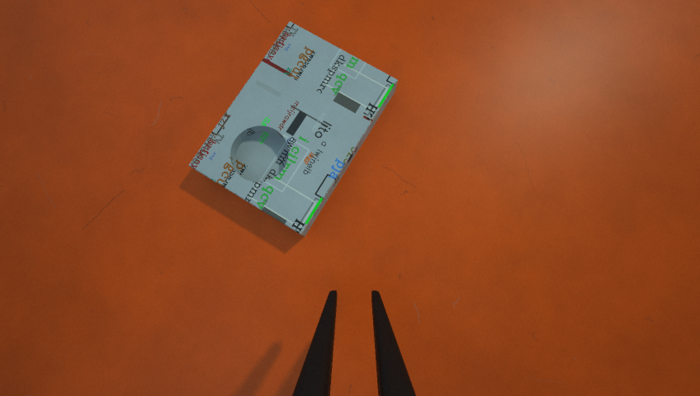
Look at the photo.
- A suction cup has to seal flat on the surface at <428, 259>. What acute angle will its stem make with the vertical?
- 0°
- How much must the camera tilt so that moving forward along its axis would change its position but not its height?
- 80°
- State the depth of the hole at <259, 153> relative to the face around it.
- 1.0 centimetres
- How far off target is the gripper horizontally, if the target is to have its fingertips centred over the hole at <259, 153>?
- 9.5 centimetres
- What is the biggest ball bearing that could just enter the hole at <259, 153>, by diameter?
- 3.4 centimetres
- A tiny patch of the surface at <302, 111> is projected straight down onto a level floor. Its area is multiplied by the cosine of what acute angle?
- 0°
